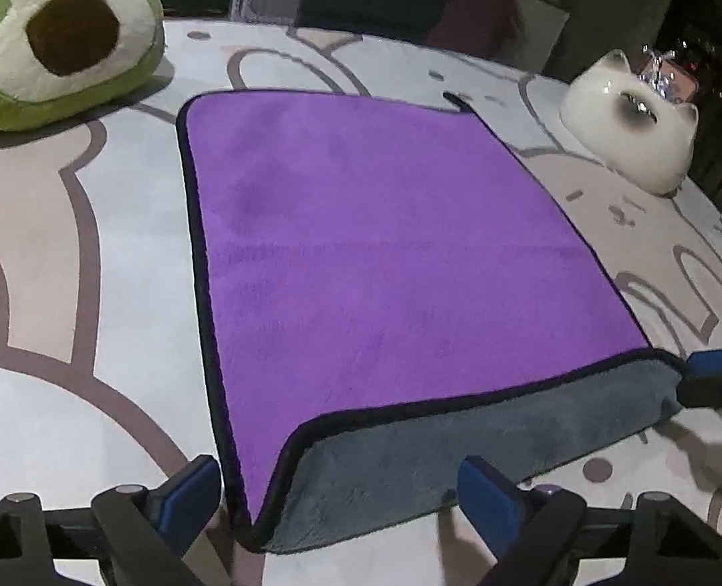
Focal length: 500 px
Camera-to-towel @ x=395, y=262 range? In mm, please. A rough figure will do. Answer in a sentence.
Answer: The image puts the towel @ x=395, y=262 at a depth of 286 millimetres.
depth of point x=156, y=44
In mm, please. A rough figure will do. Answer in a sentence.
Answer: Point x=156, y=44 has a depth from the camera of 330 millimetres.
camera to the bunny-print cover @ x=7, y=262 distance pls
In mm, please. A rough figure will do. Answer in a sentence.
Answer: From the look of it, the bunny-print cover @ x=7, y=262 is 216 millimetres from the camera.
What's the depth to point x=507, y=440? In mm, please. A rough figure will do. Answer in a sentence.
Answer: From where the picture was taken, point x=507, y=440 is about 211 millimetres away.
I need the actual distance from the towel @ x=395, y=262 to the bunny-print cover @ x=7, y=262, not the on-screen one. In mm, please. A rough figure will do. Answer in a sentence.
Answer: Measured in 3D, the distance from the towel @ x=395, y=262 to the bunny-print cover @ x=7, y=262 is 217 millimetres.
